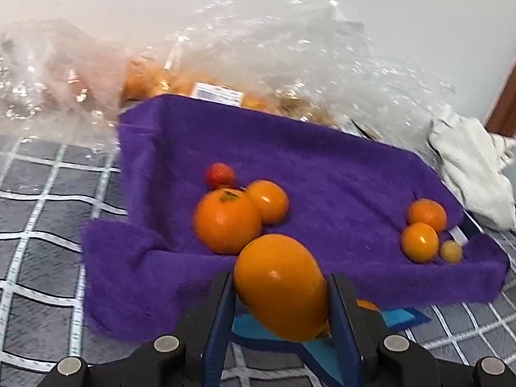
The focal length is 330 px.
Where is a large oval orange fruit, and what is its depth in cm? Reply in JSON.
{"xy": [280, 283], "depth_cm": 10.6}
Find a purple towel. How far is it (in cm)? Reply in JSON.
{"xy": [352, 189], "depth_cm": 32.9}
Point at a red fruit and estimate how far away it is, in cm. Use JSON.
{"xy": [221, 175], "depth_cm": 24.7}
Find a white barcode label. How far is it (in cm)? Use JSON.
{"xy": [209, 90], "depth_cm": 35.8}
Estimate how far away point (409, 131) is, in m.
0.49
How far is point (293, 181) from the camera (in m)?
0.31
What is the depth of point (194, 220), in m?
0.20
